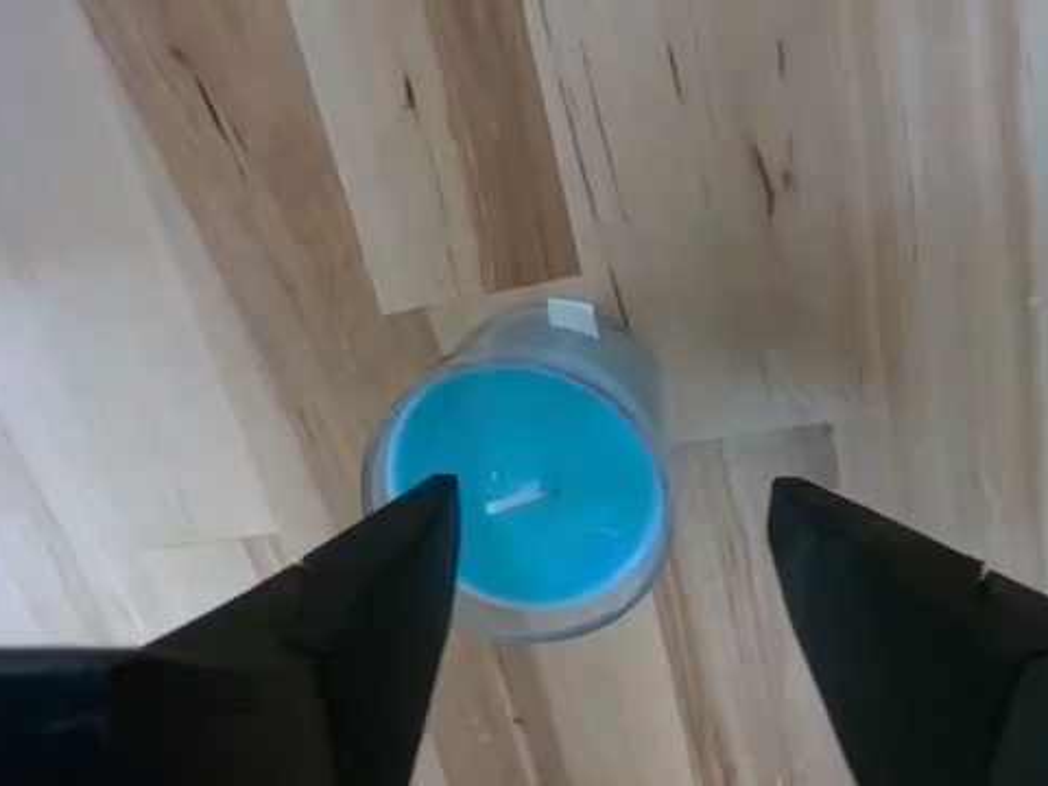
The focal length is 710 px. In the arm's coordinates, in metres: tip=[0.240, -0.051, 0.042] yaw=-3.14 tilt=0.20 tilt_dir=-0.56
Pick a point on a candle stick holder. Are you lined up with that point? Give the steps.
Candle stick holder: at (531, 415)
Going straight down, the gripper lands at: (622, 504)
Offset right in the image ≈ -0.015 m
Offset up in the image ≈ 0.014 m
Image right, in the arm's axes = (cos(yaw), sin(yaw)) = (cos(-3.14), sin(-3.14)) = (-1.000, -0.002)
Image up, in the arm's axes = (-sin(yaw), cos(yaw)) = (0.002, -1.000)
Move = offset right × image right + offset up × image up = -0.015 × (-1.000, -0.002) + 0.014 × (0.002, -1.000) = (0.015, -0.014) m
Target = tip + move = (0.240, -0.051) + (0.015, -0.014) = (0.255, -0.065) m
Distance to move = √(0.015² + (-0.014)²) = 0.021 m
Lined up (within 0.02 m)? 0.021 ≥ 0.02, so no
